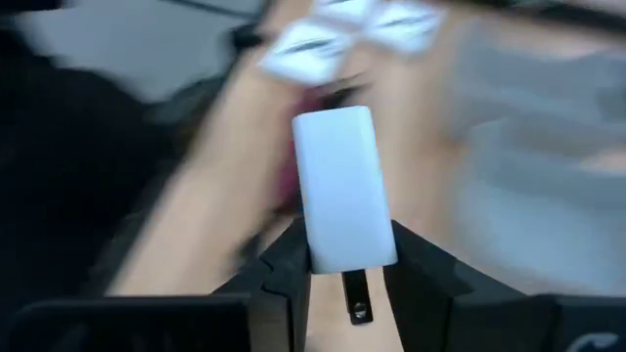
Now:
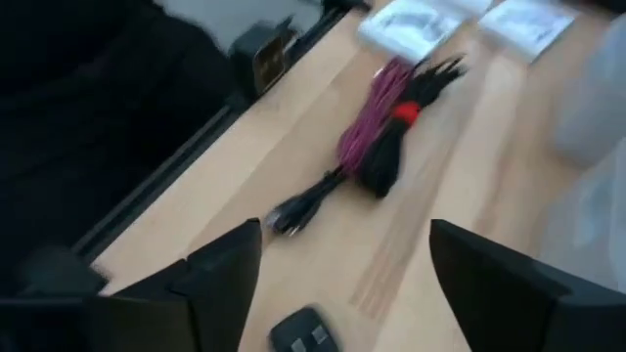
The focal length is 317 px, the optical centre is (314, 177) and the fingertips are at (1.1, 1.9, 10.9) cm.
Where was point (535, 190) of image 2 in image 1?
[436, 175]
